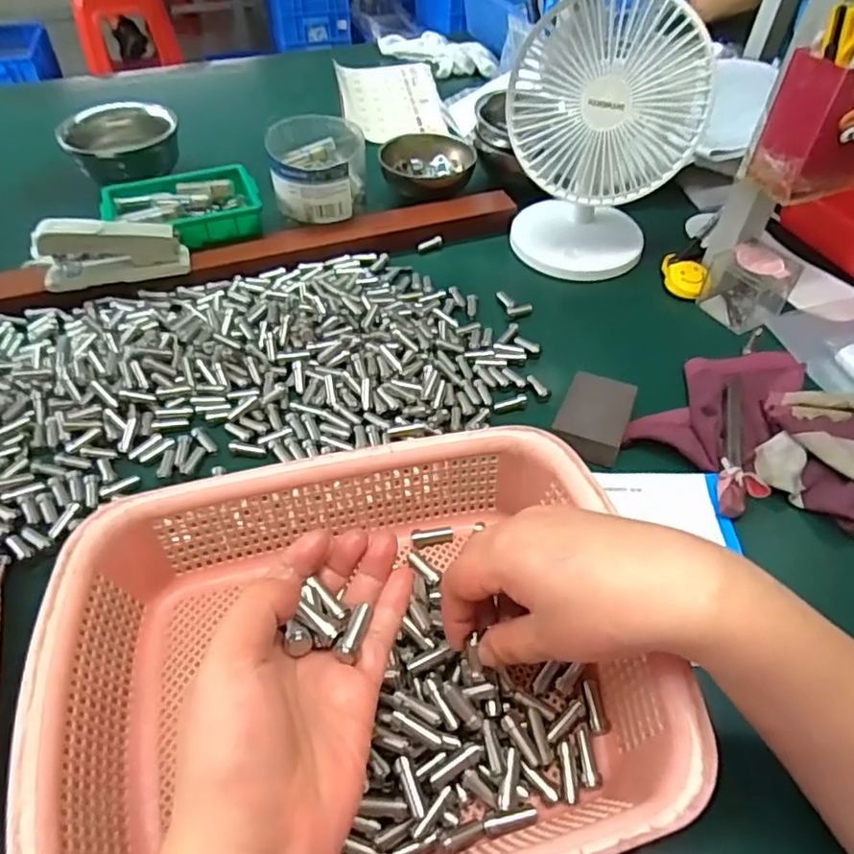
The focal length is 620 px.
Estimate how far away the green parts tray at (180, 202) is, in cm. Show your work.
Edge pixels: (100, 217), (259, 189)
True size ≈ 16.5 cm
Size in the image = √((259 − 100)² + (217 − 189)²) = 161 px
Depth = focal length × true size ÷ size in the image = 620 × 16.5 ÷ 161 = 63.5 cm
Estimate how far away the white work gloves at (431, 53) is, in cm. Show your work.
Edge pixels: (376, 40), (496, 70)
True size ≈ 19.3 cm
Size in the image = √((496 − 376)² + (70 − 40)²) = 124 px
Depth = focal length × true size ÷ size in the image = 620 × 19.3 ÷ 124 = 96.5 cm
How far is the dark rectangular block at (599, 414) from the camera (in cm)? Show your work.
Edge pixels: (617, 380), (588, 463)
True size ≈ 6.8 cm
Size in the image = √((617 − 588)² + (463 − 380)²) = 88 px
Depth = focal length × true size ÷ size in the image = 620 × 6.8 ÷ 88 = 47.9 cm
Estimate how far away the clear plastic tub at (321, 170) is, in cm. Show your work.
Edge pixels: (315, 114), (315, 224)
True size ≈ 11.8 cm
Size in the image = 224 − 114 = 110 px
Depth = focal length × true size ÷ size in the image = 620 × 11.8 ÷ 110 = 66.5 cm
